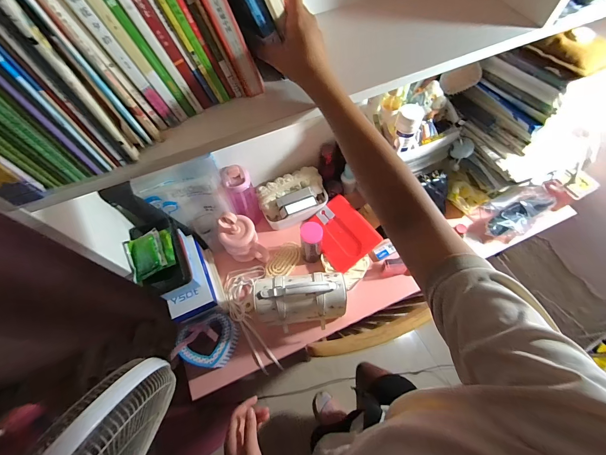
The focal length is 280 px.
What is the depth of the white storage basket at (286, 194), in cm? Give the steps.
Endpoints: (262, 212), (323, 186)
Actual span ≈ 19.3 cm
Span in the image = √((323 − 262)² + (212 − 186)²) = 66 px
Depth = focal length × actual span ÷ span in the image = 280 × 19.3 ÷ 66 = 81.9 cm
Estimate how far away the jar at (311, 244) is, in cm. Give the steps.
Endpoints: (311, 221), (311, 262)
Actual span ≈ 10.8 cm
Span in the image = 262 − 221 = 41 px
Depth = focal length × actual span ÷ span in the image = 280 × 10.8 ÷ 41 = 73.8 cm
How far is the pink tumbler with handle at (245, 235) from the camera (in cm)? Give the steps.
Endpoints: (226, 212), (251, 260)
Actual span ≈ 14.1 cm
Span in the image = √((251 − 226)² + (260 − 212)²) = 54 px
Depth = focal length × actual span ÷ span in the image = 280 × 14.1 ÷ 54 = 73.1 cm
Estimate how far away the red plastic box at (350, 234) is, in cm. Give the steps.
Endpoints: (320, 210), (363, 258)
Actual span ≈ 18.1 cm
Span in the image = √((363 − 320)² + (258 − 210)²) = 64 px
Depth = focal length × actual span ÷ span in the image = 280 × 18.1 ÷ 64 = 79.2 cm
